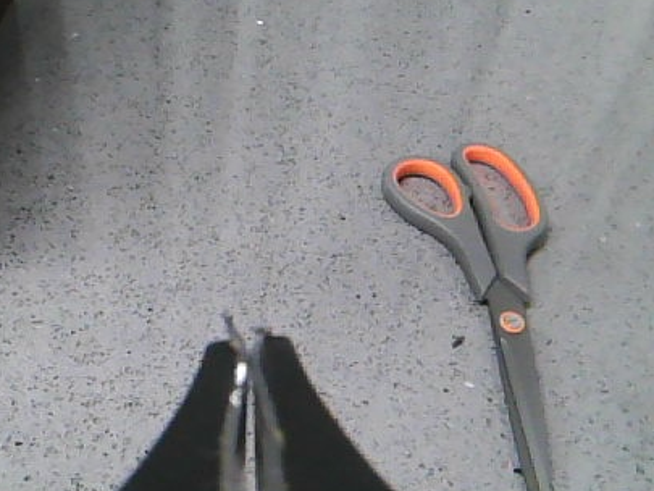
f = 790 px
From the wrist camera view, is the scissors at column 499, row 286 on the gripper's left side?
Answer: no
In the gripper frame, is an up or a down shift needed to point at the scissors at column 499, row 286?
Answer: down
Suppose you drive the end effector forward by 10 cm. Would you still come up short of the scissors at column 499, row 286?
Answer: yes
